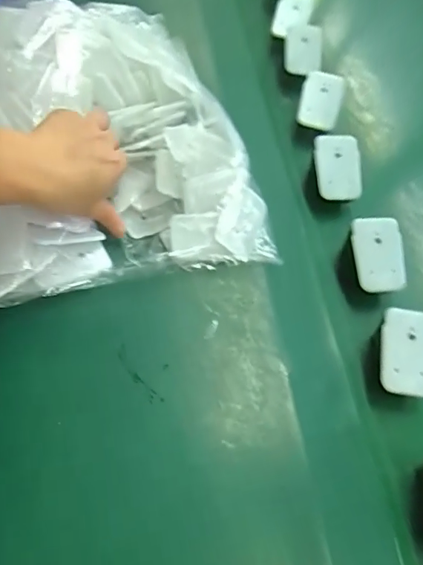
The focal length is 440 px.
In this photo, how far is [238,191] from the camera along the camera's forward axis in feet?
1.374

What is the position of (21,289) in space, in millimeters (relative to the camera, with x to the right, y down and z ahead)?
(-156, 6, 352)

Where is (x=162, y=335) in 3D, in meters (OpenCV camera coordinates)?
(-0.042, 0.046, 0.371)

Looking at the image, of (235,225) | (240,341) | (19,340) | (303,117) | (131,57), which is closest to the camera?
(19,340)

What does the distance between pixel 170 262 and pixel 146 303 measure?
1.78 inches

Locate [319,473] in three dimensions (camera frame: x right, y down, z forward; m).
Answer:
(0.082, 0.145, 0.330)

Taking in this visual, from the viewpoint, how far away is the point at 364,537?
316mm

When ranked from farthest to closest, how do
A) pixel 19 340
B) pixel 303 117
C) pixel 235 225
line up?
pixel 303 117 > pixel 235 225 > pixel 19 340

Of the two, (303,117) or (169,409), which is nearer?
(169,409)

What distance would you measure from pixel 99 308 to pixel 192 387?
10.2cm

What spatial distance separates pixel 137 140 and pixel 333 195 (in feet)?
0.658

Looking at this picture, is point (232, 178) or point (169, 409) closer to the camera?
point (169, 409)

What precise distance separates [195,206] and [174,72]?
0.135 metres

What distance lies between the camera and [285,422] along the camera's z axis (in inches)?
13.59

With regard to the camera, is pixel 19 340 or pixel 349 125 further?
pixel 349 125

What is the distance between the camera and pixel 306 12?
600 millimetres

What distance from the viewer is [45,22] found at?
426 mm

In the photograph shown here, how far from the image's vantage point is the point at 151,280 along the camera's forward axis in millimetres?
394

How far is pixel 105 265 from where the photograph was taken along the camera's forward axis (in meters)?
0.385

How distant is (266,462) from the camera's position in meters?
0.333

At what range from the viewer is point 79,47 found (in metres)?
0.428

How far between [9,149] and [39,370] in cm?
16.4

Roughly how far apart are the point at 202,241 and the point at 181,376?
0.127m
